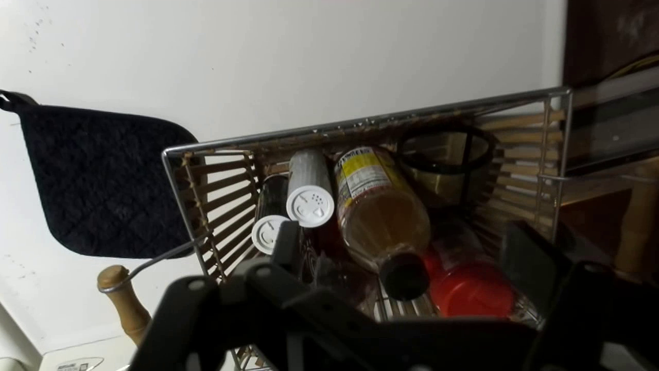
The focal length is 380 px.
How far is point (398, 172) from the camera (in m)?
0.339
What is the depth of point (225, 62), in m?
0.358
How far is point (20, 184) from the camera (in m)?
0.390
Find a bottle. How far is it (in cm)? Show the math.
Pixel: (381, 210)
Edge pixels: (344, 239), (424, 207)
Apparent size = sqrt((424 - 344)^2 + (239 - 207)^2) = 86 px
Real size: about 6.7 cm
Distance = focal length * real size / apparent size = 380 * 6.7 / 86 = 29.6 cm
